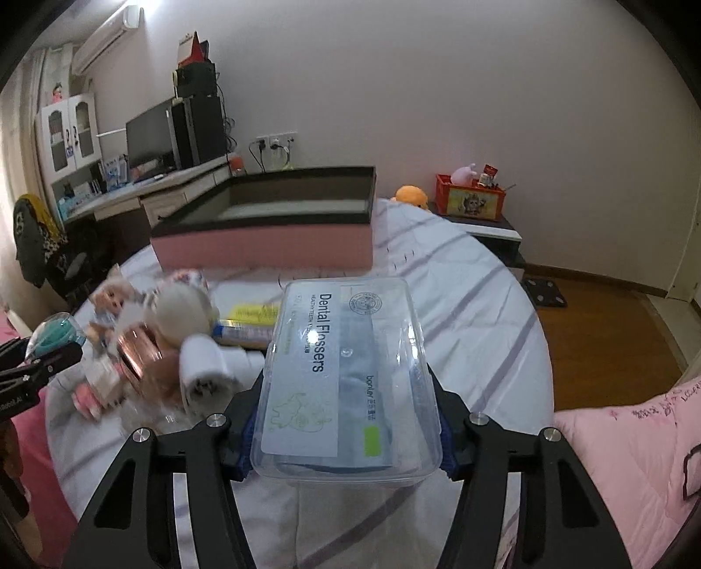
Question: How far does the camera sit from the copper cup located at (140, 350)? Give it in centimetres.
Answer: 13.6 centimetres

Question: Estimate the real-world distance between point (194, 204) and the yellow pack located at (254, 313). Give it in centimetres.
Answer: 27.2 centimetres

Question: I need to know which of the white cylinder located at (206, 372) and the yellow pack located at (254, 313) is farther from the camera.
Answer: the yellow pack

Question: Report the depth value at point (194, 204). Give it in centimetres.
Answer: 35.6 centimetres

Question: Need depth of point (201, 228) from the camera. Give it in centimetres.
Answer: 26.0 centimetres

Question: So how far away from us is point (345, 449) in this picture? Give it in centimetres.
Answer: 7.1 centimetres

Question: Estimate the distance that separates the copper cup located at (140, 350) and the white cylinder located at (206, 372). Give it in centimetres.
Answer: 6.7 centimetres

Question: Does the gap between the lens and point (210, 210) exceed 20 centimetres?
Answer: yes

